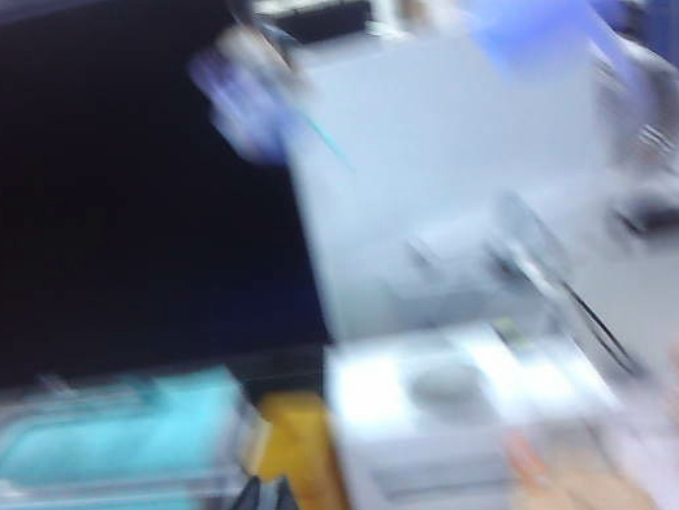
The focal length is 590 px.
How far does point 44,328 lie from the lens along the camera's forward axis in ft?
1.688

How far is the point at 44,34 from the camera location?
1.361ft

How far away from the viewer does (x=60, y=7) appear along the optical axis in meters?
0.409

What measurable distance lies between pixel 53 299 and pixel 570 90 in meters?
0.545

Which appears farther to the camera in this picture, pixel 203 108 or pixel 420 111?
pixel 420 111

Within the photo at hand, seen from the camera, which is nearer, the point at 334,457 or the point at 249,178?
the point at 249,178

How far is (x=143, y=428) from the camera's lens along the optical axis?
2.035ft

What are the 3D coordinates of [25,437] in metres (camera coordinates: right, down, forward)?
(-0.345, 0.201, 0.643)

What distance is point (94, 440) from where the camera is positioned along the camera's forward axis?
2.021 ft

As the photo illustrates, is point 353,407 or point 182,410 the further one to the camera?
point 182,410

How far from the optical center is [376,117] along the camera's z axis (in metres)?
0.635

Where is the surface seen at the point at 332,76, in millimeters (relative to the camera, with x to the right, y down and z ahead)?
(-8, -187, 620)

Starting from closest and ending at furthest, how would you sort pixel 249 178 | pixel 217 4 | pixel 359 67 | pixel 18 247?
pixel 217 4, pixel 249 178, pixel 18 247, pixel 359 67

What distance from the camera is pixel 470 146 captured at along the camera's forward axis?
0.649 meters

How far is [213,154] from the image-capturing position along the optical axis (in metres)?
0.438

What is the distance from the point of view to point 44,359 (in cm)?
52.8

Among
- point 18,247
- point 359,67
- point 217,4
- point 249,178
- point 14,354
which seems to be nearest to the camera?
point 217,4

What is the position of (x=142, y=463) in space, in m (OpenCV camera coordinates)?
(-0.191, 0.202, 0.568)

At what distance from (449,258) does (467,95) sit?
0.595ft

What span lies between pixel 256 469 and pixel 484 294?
1.091ft

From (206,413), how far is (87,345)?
0.160 m

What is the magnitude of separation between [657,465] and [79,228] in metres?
0.536

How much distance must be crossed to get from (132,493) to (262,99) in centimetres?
37.4
